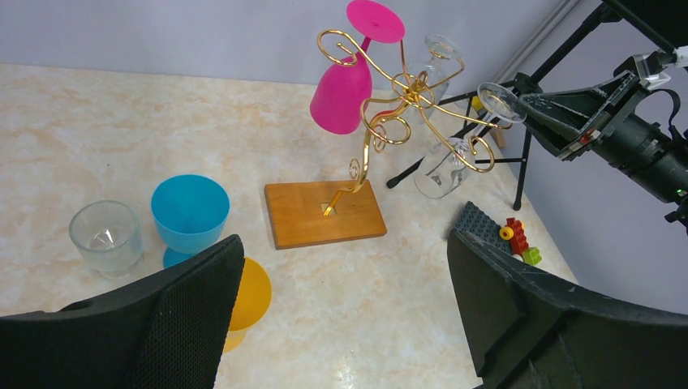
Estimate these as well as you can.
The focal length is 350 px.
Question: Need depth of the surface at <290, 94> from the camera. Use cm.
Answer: 79 cm.

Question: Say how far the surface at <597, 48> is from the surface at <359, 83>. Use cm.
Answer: I'd say 69 cm.

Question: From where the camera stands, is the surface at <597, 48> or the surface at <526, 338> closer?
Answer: Closer: the surface at <526, 338>

